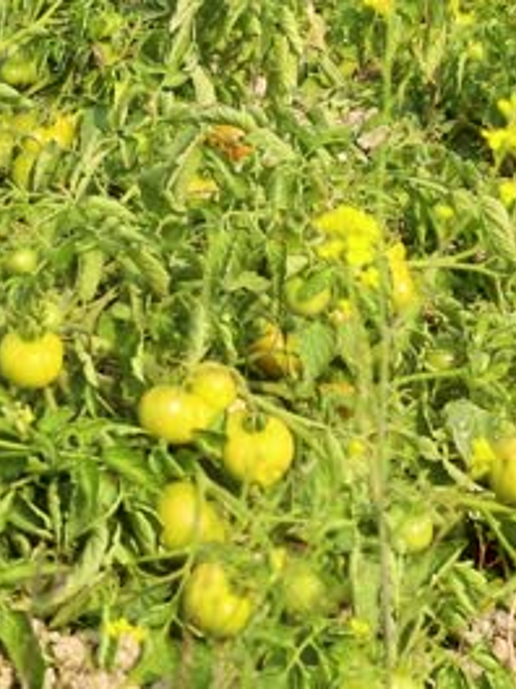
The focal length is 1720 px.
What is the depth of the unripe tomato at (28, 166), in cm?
384.4
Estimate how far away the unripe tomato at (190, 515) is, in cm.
286.9
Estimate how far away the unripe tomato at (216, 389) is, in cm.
297.9
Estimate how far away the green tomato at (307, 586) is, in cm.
279.1
